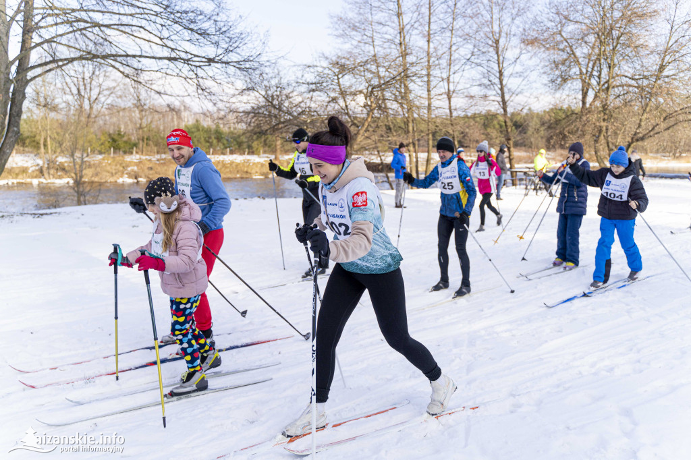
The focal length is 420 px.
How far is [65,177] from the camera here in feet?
91.4

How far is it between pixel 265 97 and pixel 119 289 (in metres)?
9.41

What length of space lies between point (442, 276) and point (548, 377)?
7.65 feet

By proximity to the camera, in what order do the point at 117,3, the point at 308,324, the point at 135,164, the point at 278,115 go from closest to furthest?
the point at 308,324 < the point at 117,3 < the point at 278,115 < the point at 135,164

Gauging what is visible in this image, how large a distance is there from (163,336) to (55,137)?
20.0 meters

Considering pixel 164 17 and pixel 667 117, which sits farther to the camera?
pixel 667 117

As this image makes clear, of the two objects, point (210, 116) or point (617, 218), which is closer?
point (617, 218)

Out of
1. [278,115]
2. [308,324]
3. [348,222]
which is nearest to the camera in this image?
[348,222]

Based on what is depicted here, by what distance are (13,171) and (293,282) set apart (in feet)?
101

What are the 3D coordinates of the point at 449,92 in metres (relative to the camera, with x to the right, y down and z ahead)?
(4.82, -6.39, 19.52)

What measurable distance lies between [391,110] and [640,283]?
11.6 metres

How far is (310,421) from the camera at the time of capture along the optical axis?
262 centimetres

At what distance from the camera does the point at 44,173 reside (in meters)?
27.4

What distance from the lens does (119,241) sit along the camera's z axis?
26.4 feet

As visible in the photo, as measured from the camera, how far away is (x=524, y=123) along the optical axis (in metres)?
22.6

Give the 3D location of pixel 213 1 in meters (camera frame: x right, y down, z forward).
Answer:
(-3.00, -5.20, 9.54)

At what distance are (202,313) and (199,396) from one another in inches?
27.5

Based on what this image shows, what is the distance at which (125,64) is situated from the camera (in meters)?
9.89

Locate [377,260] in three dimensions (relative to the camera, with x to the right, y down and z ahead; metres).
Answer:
(0.18, 0.17, 2.42)

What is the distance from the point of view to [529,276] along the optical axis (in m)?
5.71

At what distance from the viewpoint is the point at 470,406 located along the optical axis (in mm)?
2787

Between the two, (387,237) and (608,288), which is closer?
(387,237)

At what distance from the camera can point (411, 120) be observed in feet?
53.8
